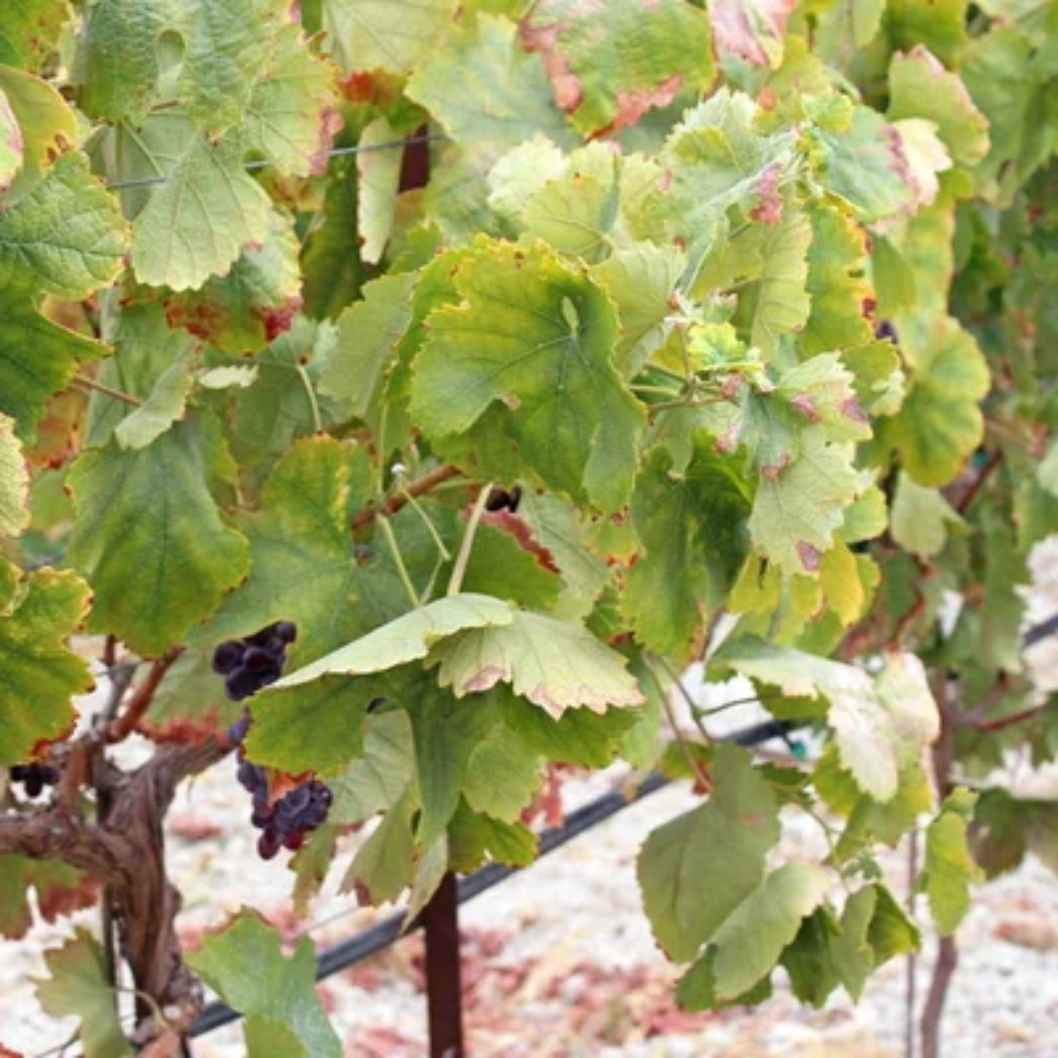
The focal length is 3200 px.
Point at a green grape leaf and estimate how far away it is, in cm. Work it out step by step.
Location: (532, 371)
Edges: (458, 265), (625, 501)
Apparent span = sqrt((625 - 458)^2 + (501 - 265)^2) = 289 px
Physical span ≈ 14.1 cm
Depth = focal length * physical span / apparent span = 3200 * 14.1 / 289 = 156.1 cm
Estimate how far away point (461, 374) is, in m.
1.581
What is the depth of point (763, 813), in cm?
200.8
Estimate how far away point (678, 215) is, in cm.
161.9
